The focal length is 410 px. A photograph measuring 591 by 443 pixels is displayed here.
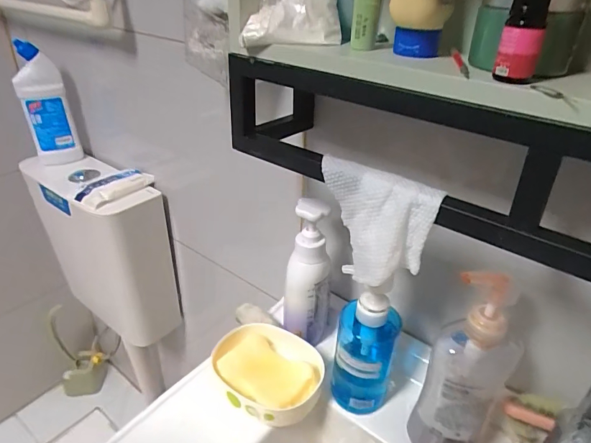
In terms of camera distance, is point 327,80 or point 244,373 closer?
point 327,80

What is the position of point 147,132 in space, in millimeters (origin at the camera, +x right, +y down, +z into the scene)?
(-323, -196, 917)

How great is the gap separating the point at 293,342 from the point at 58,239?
67.5 centimetres

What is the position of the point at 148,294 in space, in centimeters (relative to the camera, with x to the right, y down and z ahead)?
(-31.5, 15.6, 91.7)

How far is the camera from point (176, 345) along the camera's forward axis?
1.162m

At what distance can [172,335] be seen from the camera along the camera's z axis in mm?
1166

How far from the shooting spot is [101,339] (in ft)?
4.277

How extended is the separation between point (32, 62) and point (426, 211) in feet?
2.800

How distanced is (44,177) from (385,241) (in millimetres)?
797

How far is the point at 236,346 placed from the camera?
0.545 m

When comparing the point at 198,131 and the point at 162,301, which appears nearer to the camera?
the point at 198,131

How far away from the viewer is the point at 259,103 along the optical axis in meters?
0.440

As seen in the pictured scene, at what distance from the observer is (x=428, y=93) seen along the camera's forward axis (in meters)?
0.285

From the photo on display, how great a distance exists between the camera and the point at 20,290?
4.254 ft

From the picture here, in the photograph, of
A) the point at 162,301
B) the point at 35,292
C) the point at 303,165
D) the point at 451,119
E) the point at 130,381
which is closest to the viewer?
the point at 451,119

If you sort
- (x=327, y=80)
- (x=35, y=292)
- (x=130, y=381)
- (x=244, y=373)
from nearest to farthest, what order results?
(x=327, y=80) → (x=244, y=373) → (x=35, y=292) → (x=130, y=381)

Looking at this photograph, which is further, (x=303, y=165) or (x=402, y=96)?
(x=303, y=165)

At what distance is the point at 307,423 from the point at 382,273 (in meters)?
0.288

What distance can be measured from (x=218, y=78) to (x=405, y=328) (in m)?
0.398

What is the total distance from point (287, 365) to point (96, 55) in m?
0.697

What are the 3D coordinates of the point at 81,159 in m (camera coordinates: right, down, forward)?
(-0.468, -0.138, 0.934)

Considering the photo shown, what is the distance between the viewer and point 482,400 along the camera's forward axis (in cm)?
39.2

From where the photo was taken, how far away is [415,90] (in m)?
0.291
